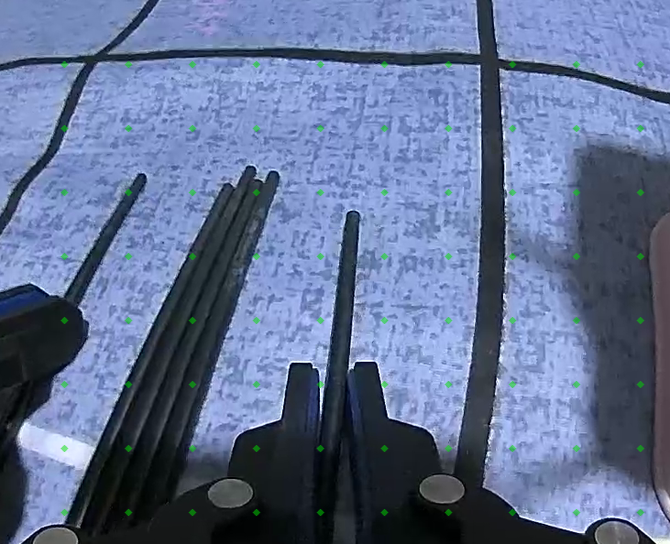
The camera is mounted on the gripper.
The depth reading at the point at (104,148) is 0.19 metres.
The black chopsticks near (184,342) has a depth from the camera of 0.14 metres.
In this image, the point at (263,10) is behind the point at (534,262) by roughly 0.09 metres.
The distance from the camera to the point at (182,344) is 0.14 metres.
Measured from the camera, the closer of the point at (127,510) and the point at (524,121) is the point at (127,510).
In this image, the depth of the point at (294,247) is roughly 0.15 metres.
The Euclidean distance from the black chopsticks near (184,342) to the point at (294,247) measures 0.04 metres.
